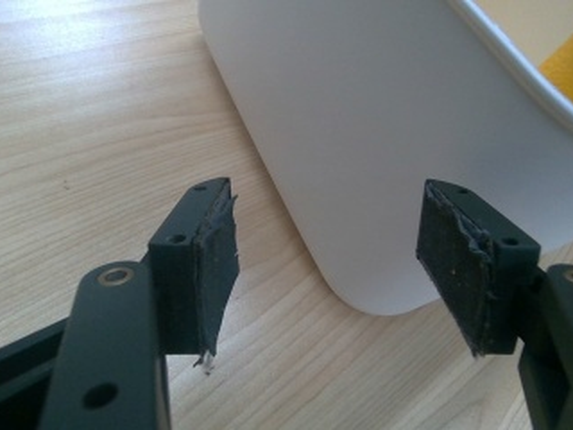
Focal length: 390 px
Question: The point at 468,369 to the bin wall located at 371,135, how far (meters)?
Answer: 0.145

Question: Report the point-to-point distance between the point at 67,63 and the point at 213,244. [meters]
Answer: 0.214

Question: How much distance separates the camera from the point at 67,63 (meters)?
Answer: 0.239

